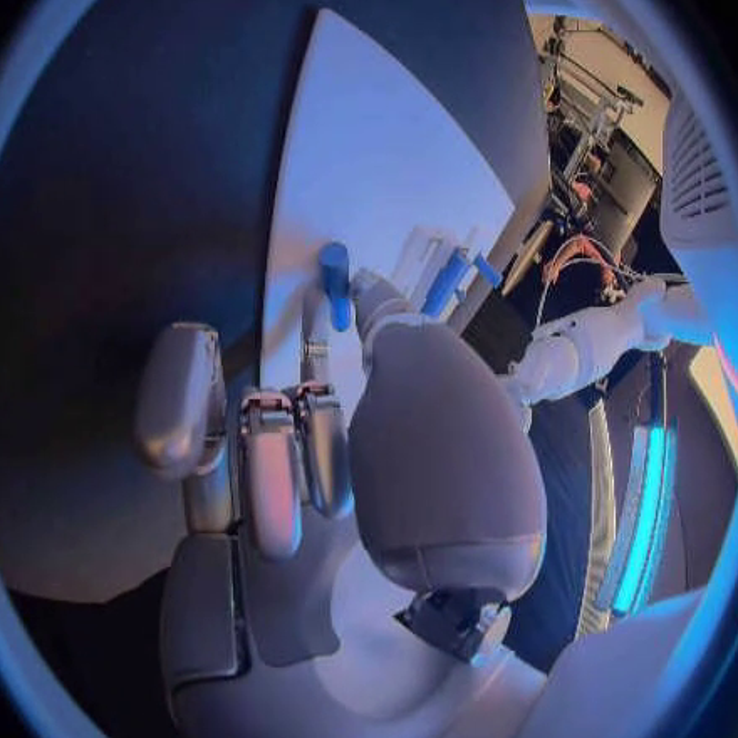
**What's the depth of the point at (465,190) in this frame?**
I'd estimate 6.4 inches.

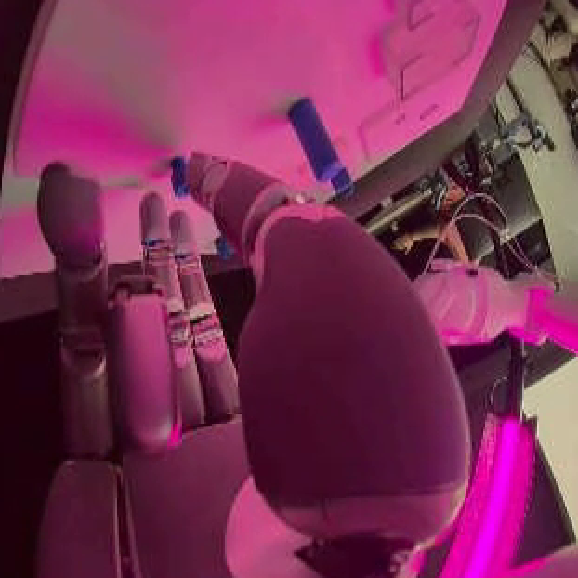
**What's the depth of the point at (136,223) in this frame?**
I'd estimate 6.2 inches.

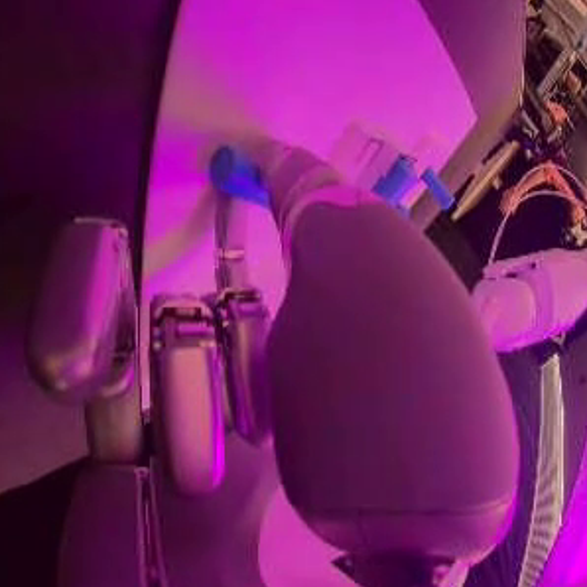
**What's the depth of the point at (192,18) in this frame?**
I'd estimate 2.2 inches.

